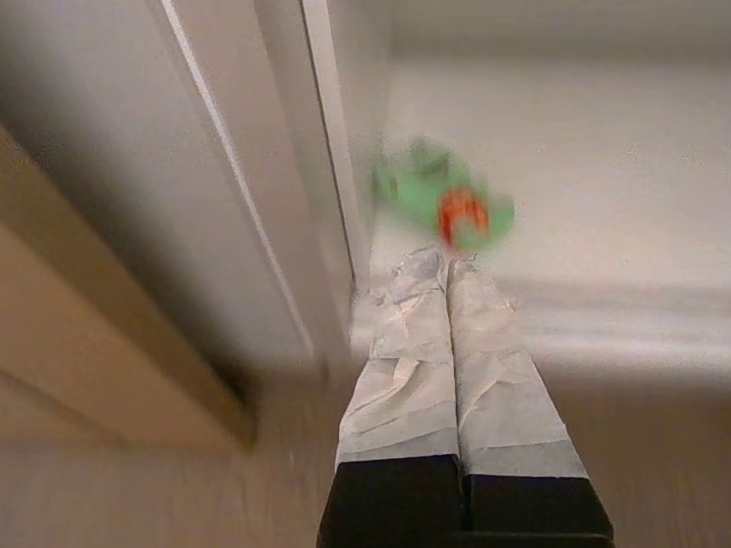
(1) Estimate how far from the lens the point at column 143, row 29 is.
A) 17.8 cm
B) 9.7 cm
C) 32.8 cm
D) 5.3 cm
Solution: C
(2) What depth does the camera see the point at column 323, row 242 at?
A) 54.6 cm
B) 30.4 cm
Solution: A
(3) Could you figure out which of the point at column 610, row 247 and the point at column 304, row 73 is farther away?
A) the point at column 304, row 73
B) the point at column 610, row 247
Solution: B
